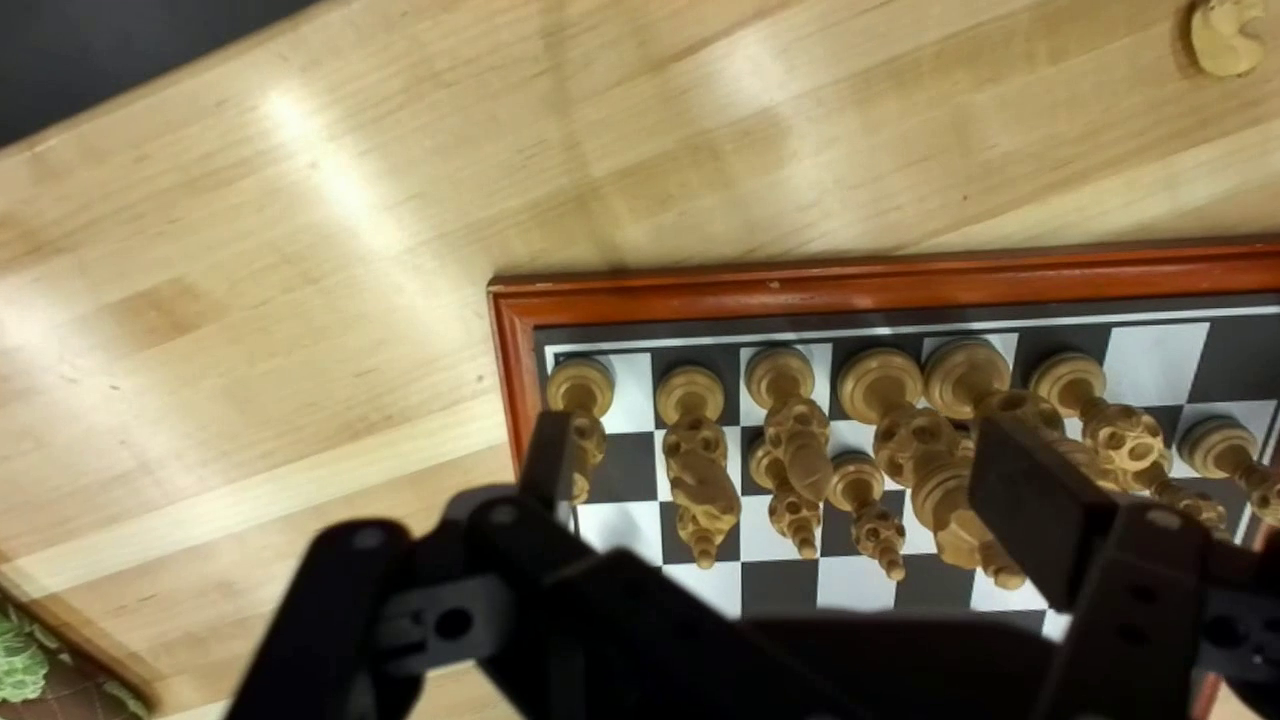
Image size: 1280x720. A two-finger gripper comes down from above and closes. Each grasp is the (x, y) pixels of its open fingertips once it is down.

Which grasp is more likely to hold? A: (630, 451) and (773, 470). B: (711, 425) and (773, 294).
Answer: A

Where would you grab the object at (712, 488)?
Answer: [[663, 505], [737, 420]]

